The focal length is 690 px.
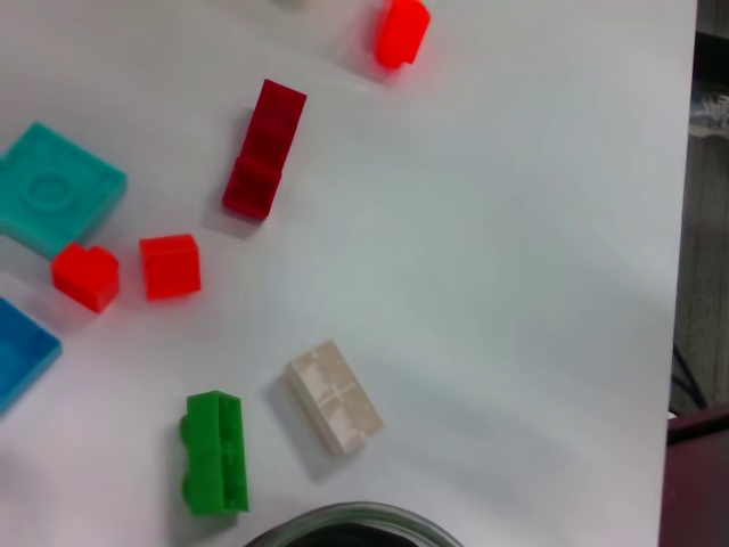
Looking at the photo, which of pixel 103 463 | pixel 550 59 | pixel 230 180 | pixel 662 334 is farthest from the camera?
pixel 550 59

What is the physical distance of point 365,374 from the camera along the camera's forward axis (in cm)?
22.5

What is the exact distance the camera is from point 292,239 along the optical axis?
236mm

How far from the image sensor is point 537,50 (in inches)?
12.16

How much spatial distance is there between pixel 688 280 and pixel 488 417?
1.109m

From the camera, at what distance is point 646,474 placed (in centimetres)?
24.0

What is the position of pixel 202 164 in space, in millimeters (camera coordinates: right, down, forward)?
(-52, -39, 237)

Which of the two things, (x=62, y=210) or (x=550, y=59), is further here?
(x=550, y=59)

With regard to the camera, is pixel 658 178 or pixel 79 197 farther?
pixel 658 178

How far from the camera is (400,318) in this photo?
0.236m

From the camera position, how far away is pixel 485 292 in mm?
251

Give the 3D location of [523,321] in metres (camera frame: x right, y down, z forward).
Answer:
(0.060, 0.016, 0.250)

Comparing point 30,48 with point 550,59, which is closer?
point 30,48

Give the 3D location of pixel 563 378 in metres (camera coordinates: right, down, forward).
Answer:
(0.073, 0.036, 0.246)

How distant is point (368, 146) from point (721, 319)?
1124mm

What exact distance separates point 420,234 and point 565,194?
0.227ft

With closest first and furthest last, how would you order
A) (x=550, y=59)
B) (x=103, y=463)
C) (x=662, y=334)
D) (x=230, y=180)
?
(x=103, y=463), (x=230, y=180), (x=662, y=334), (x=550, y=59)

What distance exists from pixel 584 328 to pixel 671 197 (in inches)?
3.24

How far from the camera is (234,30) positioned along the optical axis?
263 mm

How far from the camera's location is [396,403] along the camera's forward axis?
224 mm

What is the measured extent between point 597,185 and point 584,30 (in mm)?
85

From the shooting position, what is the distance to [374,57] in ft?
0.913

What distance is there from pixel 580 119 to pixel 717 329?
1030 mm
